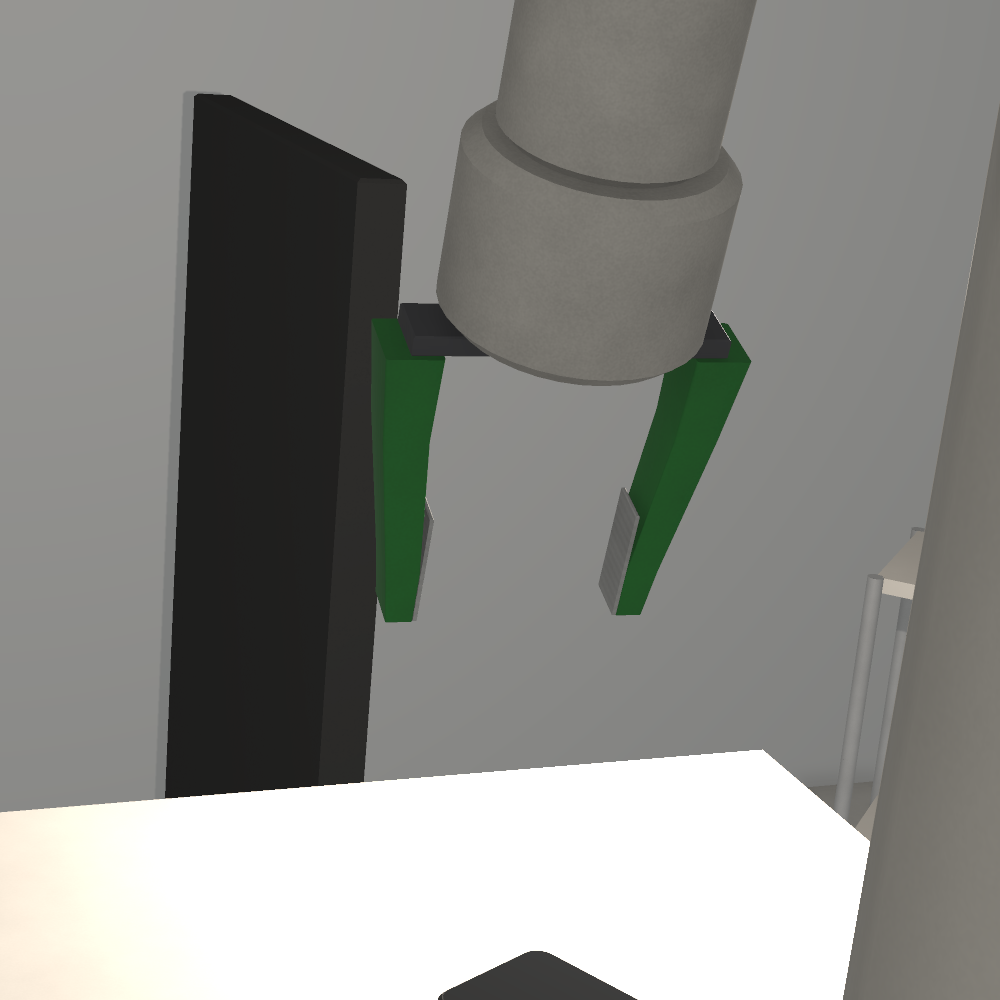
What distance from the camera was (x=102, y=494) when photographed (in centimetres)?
278.0

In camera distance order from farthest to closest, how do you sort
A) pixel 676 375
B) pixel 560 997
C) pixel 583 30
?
1. pixel 560 997
2. pixel 676 375
3. pixel 583 30

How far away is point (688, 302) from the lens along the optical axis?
1.641 feet

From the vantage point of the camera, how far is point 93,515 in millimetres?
2785

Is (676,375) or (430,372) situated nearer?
(430,372)

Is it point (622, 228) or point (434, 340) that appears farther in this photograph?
point (434, 340)

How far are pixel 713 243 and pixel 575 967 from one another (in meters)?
0.448

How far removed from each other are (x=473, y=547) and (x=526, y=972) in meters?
2.167

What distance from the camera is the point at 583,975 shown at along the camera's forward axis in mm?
851

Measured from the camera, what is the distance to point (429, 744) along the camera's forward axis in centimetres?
308.7

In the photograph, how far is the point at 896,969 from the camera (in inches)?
7.23

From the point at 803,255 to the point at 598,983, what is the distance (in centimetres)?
233.2

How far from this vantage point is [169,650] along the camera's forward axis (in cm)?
288.6

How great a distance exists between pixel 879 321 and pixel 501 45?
0.777 m

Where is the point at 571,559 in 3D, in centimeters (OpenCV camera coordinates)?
(11.0, 9.1, 307.9)

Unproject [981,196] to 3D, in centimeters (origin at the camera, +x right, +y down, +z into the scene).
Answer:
(75.6, -47.6, 314.8)

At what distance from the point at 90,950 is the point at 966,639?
0.736 meters

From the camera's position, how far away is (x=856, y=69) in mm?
3003

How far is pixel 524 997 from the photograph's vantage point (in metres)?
0.830

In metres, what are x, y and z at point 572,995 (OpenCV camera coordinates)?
(0.030, 0.206, 0.835)

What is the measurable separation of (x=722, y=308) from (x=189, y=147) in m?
0.854

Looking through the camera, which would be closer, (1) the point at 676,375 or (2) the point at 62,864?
(1) the point at 676,375

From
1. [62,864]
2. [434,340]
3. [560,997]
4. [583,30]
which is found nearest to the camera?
[583,30]
